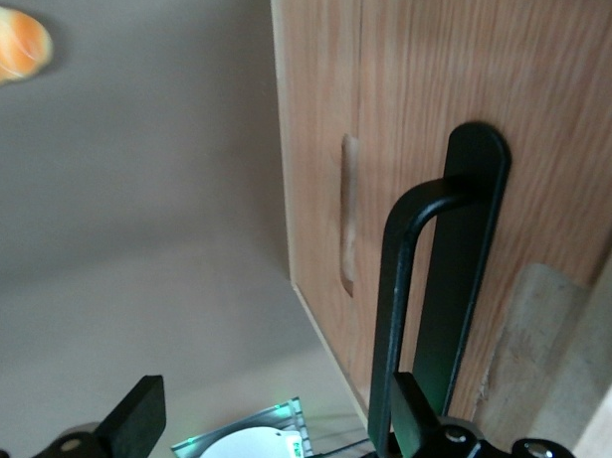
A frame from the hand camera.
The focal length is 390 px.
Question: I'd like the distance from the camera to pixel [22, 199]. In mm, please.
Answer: 330 millimetres

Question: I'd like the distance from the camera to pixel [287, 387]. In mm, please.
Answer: 566 millimetres

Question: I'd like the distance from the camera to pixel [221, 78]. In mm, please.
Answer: 341 millimetres

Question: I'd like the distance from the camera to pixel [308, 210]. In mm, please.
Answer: 352 millimetres

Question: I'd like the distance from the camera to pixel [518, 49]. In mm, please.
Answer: 115 millimetres

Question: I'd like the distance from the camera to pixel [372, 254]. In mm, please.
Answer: 239 millimetres

